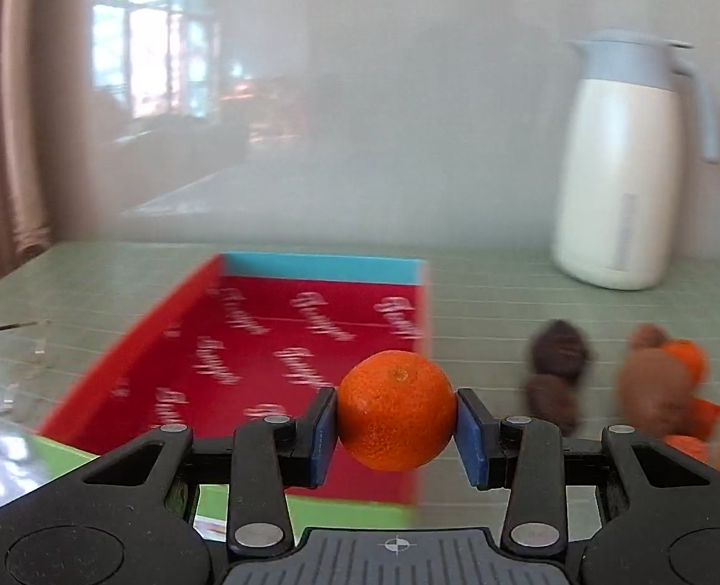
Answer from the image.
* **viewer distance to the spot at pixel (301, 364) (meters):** 0.32
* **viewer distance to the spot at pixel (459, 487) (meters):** 0.22
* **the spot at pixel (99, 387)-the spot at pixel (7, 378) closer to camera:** spot at pixel (99, 387)
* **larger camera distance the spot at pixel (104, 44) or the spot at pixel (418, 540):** spot at pixel (104, 44)
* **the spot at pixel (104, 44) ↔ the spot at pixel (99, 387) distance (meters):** 0.56
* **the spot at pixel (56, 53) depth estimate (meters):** 0.54
